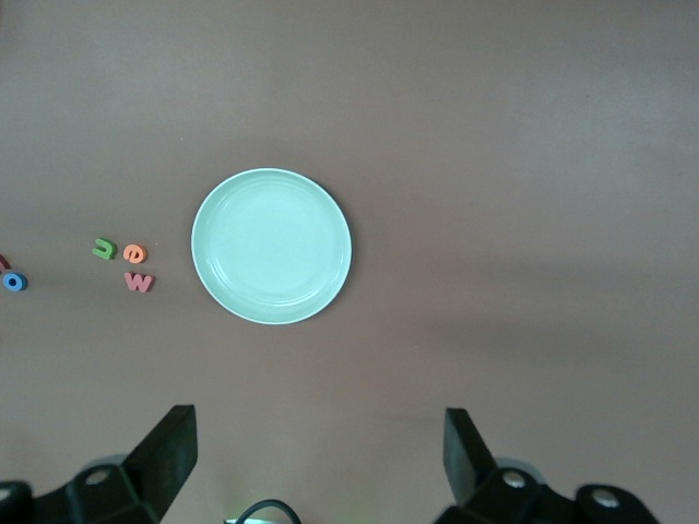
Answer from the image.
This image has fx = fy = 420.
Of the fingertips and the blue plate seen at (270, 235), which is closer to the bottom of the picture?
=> the fingertips
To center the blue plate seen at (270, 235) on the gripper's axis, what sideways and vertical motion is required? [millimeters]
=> left by 90mm; up by 52mm
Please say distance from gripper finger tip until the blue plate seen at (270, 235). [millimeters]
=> 401mm
